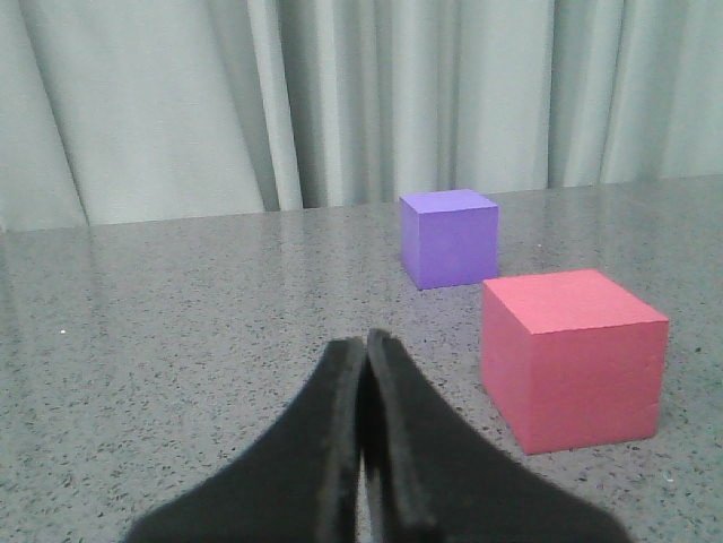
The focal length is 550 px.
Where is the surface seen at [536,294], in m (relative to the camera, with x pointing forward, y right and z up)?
(0.258, 0.081, -0.022)

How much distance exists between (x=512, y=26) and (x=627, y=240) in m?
0.282

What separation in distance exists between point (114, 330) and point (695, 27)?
0.710 meters

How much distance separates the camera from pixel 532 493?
2.50 inches

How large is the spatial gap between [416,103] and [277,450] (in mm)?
601

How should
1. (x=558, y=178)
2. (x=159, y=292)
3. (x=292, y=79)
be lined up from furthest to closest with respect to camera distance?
(x=558, y=178)
(x=292, y=79)
(x=159, y=292)

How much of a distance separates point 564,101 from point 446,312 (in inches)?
16.55

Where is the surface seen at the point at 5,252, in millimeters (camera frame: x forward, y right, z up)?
(550, -352, -6)

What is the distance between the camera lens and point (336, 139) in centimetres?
64.0

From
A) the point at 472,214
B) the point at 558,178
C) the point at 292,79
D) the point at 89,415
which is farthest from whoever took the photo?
the point at 558,178

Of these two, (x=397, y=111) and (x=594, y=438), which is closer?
(x=594, y=438)

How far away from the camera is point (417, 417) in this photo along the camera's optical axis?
0.273 ft

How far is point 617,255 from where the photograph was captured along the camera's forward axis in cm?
46.6

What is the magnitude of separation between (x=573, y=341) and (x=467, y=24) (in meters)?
0.505

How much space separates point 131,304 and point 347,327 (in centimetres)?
17.1

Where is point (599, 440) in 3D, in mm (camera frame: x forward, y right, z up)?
(244, 103, -85)

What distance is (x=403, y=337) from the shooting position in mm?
347

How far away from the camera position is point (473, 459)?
0.071 meters

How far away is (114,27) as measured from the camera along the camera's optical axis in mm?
571

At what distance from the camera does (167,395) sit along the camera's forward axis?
0.299m

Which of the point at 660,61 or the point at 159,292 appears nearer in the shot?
the point at 159,292

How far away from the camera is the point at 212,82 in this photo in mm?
599

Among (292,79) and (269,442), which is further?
(292,79)
